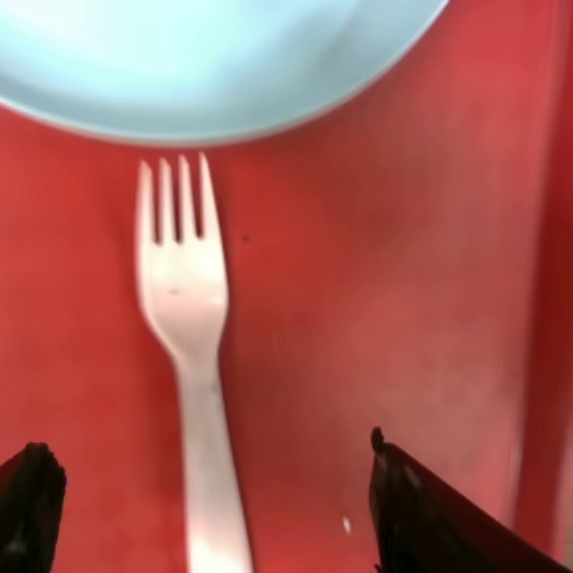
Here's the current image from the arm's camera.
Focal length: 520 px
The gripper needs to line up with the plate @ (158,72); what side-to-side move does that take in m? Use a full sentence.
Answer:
The off-center distance of the plate @ (158,72) from the gripper centerline is 0.015 m left.
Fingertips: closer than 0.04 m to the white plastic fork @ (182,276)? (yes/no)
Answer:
no
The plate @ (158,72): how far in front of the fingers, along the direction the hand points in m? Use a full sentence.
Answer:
For the fingertips to be even with the plate @ (158,72), the arm must advance 0.077 m.
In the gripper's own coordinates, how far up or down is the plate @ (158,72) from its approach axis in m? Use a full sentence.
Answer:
Aligning the fingers with the plate @ (158,72), as seen in the wrist camera, takes a vertical move of 0.063 m up.
